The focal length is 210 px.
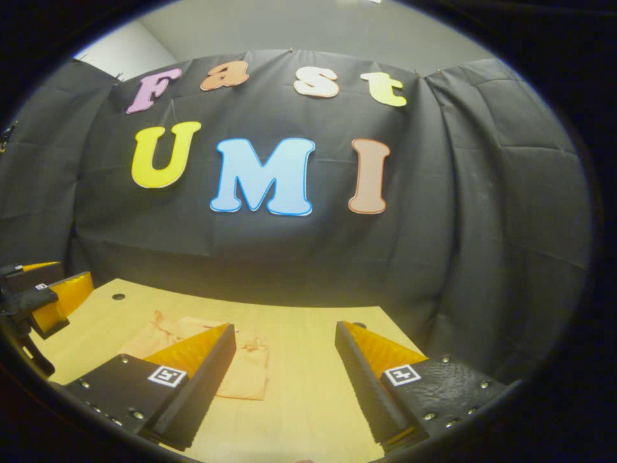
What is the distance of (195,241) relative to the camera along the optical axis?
0.645 meters

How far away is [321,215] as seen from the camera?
2.260 ft

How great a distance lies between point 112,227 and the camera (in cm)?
57.8

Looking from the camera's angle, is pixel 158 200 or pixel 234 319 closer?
pixel 234 319

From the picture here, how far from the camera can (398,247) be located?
0.722 meters

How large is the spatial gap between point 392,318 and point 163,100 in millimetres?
1534

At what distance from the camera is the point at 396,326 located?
0.570 metres

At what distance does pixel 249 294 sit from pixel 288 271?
17.6 cm

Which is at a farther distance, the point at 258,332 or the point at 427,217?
the point at 427,217

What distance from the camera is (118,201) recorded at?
1.902 ft

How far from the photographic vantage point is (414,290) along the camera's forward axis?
0.714 metres

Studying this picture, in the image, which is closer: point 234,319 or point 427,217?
point 234,319

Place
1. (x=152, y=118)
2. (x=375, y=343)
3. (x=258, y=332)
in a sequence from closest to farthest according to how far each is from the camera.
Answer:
1. (x=375, y=343)
2. (x=258, y=332)
3. (x=152, y=118)

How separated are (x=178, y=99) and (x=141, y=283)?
0.956 m

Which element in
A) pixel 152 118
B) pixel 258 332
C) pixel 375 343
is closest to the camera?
pixel 375 343

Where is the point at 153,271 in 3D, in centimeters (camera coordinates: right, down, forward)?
(-60.0, 17.4, 62.5)

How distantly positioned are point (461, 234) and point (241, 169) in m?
0.858

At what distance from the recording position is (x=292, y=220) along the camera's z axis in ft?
2.229

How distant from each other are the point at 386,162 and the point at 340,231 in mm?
346

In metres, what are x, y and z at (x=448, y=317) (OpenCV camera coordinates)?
(0.554, 0.361, 0.587)

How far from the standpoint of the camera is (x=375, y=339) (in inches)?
4.30

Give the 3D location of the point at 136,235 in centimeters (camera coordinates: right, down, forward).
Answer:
(-67.7, 1.0, 60.6)

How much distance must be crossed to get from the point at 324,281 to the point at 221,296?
382mm
